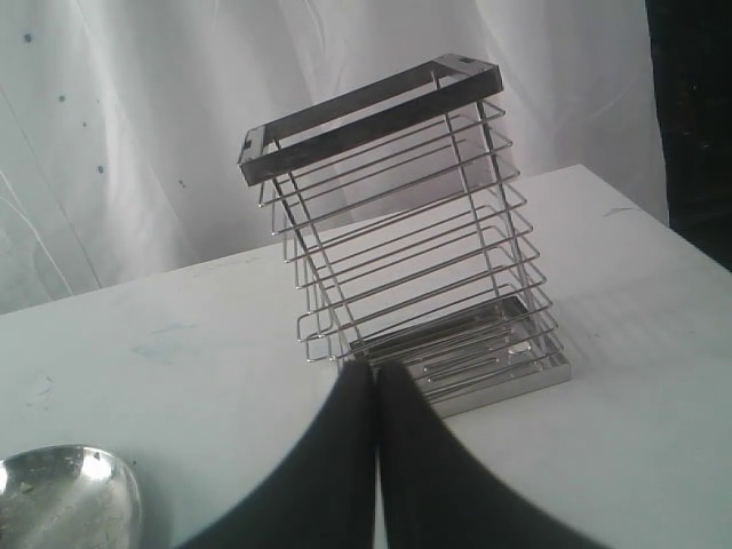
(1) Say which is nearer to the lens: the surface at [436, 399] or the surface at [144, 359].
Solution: The surface at [436, 399] is in front.
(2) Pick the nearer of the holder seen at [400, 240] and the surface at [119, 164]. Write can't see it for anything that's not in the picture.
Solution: Pretty sure it's the holder seen at [400, 240].
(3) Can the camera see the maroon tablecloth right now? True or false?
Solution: False
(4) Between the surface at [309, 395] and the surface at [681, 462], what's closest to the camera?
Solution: The surface at [681, 462] is closer to the camera.
